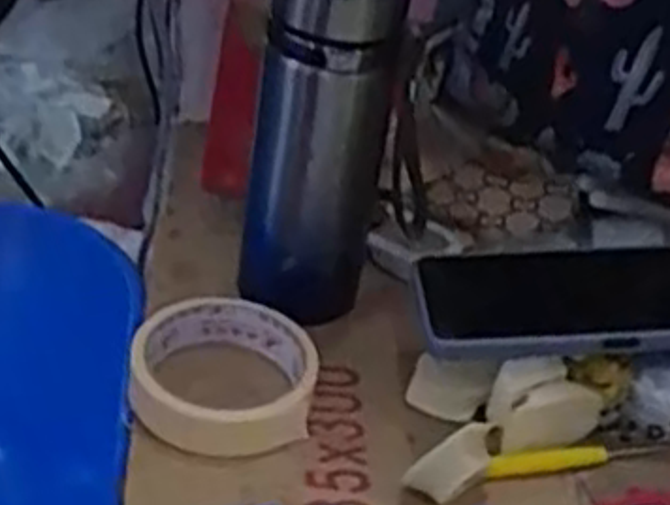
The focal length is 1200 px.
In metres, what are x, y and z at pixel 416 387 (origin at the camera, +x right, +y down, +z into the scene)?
(0.042, 0.069, 0.615)

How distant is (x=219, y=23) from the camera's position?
753mm

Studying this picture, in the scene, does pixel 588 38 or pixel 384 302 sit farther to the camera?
pixel 384 302

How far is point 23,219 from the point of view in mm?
825

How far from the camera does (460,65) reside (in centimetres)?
66.8

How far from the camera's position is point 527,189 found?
696mm

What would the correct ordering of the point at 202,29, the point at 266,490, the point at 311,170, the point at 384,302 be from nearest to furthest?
the point at 266,490 < the point at 311,170 < the point at 384,302 < the point at 202,29

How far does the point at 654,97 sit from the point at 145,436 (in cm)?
30.5

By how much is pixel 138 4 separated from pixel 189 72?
645mm

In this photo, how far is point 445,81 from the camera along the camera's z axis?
0.686 m

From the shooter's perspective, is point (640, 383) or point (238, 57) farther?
point (238, 57)

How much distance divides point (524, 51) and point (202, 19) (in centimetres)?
24.3

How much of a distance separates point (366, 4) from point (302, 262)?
0.154 meters

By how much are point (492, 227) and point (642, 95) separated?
140mm

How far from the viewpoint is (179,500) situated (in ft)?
1.858

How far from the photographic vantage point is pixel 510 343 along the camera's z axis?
0.573m

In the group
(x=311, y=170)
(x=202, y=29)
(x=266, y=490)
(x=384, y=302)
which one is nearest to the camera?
(x=266, y=490)

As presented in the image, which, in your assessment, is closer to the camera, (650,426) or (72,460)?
(650,426)

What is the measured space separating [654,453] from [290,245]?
8.86 inches

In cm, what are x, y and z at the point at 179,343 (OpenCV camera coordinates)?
(-8.2, 4.9, 63.8)

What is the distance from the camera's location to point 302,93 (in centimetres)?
59.9

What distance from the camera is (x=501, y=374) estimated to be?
577mm

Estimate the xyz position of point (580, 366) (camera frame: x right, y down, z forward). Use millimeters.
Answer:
(123, 57, 596)
